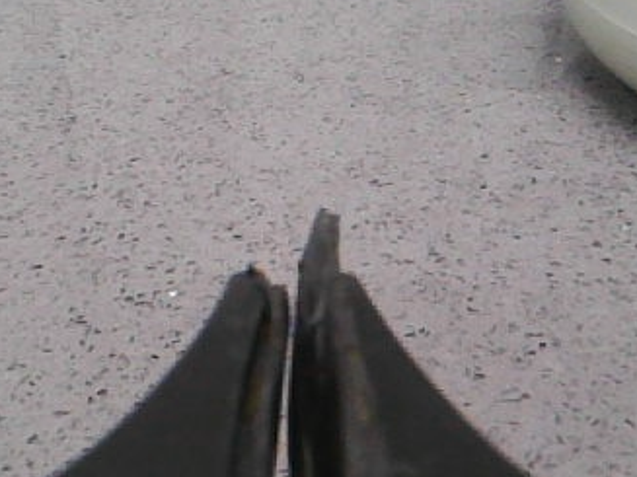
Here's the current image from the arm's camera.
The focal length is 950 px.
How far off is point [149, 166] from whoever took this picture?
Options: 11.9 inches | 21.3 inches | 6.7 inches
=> 11.9 inches
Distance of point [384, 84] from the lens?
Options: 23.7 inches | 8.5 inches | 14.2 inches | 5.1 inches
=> 14.2 inches
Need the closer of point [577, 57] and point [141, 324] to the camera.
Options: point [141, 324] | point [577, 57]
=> point [141, 324]
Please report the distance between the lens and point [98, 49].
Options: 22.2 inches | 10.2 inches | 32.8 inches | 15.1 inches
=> 15.1 inches
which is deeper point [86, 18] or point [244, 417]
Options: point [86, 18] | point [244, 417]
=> point [86, 18]
